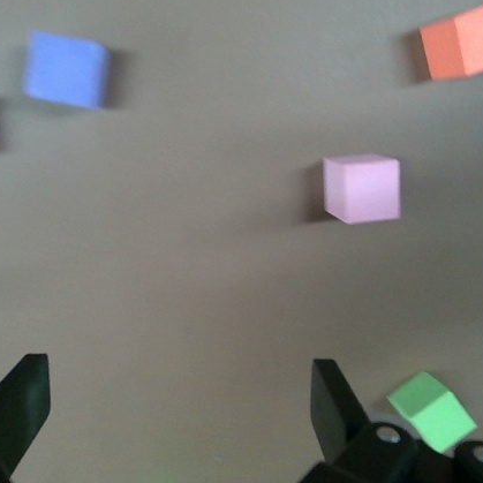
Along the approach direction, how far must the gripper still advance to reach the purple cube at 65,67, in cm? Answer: 26.2 centimetres
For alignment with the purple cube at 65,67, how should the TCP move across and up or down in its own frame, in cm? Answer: 12.3 centimetres left, 17.3 centimetres up
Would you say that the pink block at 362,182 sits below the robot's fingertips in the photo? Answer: No
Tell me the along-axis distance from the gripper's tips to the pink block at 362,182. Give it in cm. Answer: 30.2 centimetres
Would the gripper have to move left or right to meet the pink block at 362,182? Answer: Right
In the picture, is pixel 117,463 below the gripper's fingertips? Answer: Yes
